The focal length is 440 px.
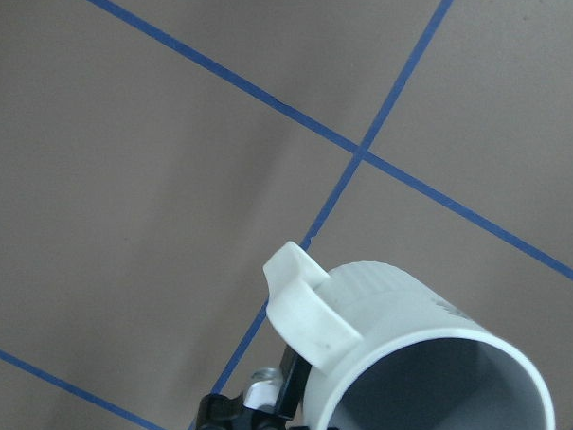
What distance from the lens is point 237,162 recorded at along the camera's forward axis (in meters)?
0.45

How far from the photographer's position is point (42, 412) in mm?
512

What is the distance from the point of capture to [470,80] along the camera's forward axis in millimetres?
434

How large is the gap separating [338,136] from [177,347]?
29.2 cm

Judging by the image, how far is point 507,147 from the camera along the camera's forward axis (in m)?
0.45

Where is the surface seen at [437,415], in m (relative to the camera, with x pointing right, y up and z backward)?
(0.075, -0.100, -0.219)

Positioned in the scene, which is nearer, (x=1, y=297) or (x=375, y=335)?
(x=375, y=335)

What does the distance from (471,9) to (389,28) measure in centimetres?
7.9

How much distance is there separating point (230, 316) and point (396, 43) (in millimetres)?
331

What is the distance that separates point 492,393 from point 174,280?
35.4cm

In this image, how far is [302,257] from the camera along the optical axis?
8.20 inches

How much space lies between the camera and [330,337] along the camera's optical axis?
0.17 meters

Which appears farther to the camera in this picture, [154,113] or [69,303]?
[69,303]

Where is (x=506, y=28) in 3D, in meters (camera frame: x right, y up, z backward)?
(0.211, 0.179, -0.424)

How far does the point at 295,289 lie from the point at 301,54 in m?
0.31

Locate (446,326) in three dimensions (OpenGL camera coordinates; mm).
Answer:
(60, -42, -166)

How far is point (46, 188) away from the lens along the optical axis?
45.6cm

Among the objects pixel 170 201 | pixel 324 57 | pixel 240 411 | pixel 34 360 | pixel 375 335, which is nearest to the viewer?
pixel 375 335

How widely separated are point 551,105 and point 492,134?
6.3 centimetres

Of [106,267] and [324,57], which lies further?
[106,267]

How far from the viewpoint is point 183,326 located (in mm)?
489

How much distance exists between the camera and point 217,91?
1.431 ft

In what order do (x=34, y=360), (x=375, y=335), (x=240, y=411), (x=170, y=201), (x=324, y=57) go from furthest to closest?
(x=34, y=360) → (x=170, y=201) → (x=324, y=57) → (x=240, y=411) → (x=375, y=335)
